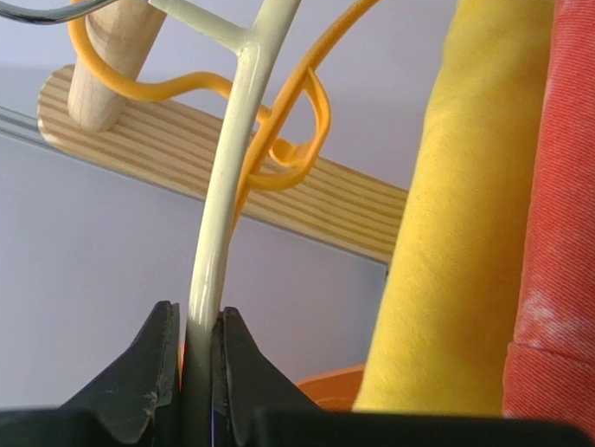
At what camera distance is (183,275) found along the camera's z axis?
2.928 ft

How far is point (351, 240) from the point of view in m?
0.35

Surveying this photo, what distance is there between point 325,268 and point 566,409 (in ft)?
2.87

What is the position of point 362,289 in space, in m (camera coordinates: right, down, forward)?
(0.115, 0.122, 1.054)

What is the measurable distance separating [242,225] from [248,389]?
34.88 inches

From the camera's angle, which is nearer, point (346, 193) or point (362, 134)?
point (346, 193)

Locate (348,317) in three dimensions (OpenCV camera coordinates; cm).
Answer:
(8.8, 16.9, 102.5)

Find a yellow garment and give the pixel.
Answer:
[461,198]

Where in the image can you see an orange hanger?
(304, 107)

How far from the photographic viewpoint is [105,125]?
278 millimetres

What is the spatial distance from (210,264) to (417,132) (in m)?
0.60

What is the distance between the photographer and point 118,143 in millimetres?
291

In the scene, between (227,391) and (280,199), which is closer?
(227,391)

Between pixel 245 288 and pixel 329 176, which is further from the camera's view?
pixel 245 288

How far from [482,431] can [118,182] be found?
0.89 meters

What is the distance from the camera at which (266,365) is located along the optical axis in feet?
0.32

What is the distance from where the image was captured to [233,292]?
3.053 feet

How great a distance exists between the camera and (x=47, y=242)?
0.80 meters

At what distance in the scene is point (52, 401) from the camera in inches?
29.58
